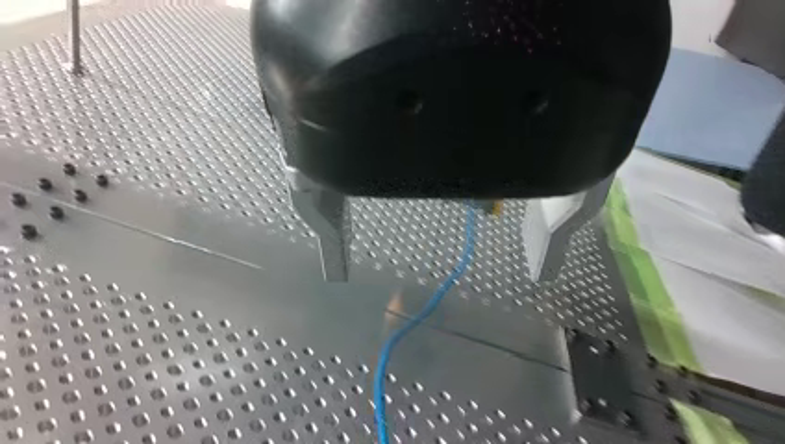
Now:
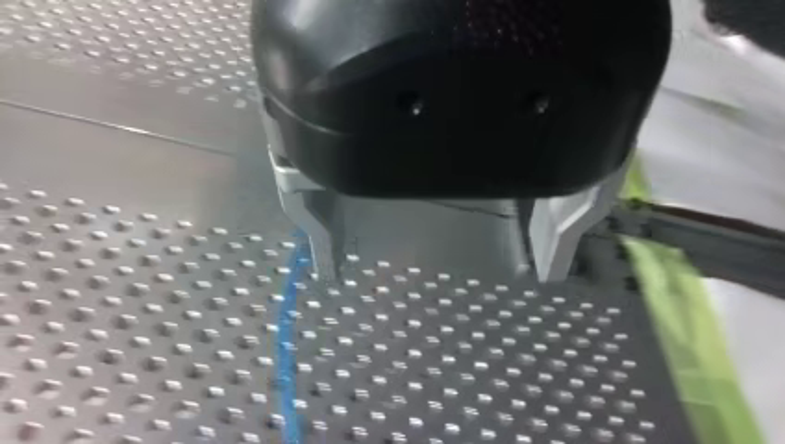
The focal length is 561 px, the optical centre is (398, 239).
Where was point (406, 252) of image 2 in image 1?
[466, 386]
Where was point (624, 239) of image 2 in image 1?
[674, 403]
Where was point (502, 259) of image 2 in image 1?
[554, 404]
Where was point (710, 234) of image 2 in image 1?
[756, 407]
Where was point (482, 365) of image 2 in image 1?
out of view
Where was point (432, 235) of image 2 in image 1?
[490, 375]
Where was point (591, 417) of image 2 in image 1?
out of view
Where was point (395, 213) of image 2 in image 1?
[457, 352]
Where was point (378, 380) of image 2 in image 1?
out of view
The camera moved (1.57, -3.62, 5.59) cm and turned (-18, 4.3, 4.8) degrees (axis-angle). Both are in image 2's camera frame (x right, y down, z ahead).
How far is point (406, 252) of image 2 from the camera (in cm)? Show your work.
Match in image 1: (466, 386)
Lens distortion: small
With the camera's turn undone = (466, 386) rotated by (18, -4.3, -4.8) degrees = (426, 202)
Disparity in y = 202 - 252 = -50 px
Pixels from centre = 202 - 239 = -37 px
Depth = (focal length * move down - pixels from centre * move ahead) / disparity = (561 * (-3.62) - (-37) * 5.59) / (-50) = (-2030.82 - (-206.83)) / (-50) = -1823.99 / (-50) = 36.5 cm
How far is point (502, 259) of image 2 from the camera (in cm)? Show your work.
Match in image 1: (554, 404)
Lens distortion: small
With the camera's turn undone = (554, 404) rotated by (18, -4.3, -4.8) degrees = (510, 211)
Disparity in y = 211 - 259 = -48 px
Pixels from centre = 211 - 239 = -28 px
Depth = (focal length * move down - pixels from centre * move ahead) / disparity = (561 * (-3.62) - (-28) * 5.59) / (-48) = (-2030.82 - (-156.52)) / (-48) = -1874.3 / (-48) = 39.0 cm
